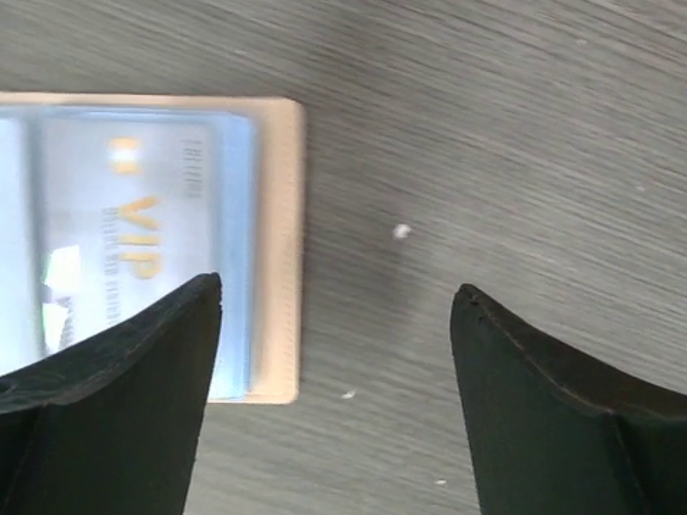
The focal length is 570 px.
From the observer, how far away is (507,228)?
0.190 metres

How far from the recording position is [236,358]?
0.193 m

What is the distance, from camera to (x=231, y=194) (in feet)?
0.581

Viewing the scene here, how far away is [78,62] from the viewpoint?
0.175m

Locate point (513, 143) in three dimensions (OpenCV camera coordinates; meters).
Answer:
(0.056, -0.038, 0.183)

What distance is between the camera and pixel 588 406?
0.232 ft

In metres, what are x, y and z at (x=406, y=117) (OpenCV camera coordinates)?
(0.020, -0.046, 0.181)

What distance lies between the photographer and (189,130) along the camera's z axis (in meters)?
0.173

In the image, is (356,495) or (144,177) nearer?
(144,177)

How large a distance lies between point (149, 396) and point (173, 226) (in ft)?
0.296

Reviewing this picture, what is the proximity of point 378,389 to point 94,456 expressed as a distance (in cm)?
13.6

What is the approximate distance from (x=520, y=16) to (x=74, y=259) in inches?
6.41

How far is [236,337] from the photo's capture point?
0.190 m

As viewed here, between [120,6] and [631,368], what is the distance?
0.212 m

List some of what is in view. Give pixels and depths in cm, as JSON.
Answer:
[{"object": "VIP card", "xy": [126, 228], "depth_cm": 17.9}]

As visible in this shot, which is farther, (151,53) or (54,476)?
(151,53)

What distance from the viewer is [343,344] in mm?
199

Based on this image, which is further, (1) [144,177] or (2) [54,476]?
(1) [144,177]
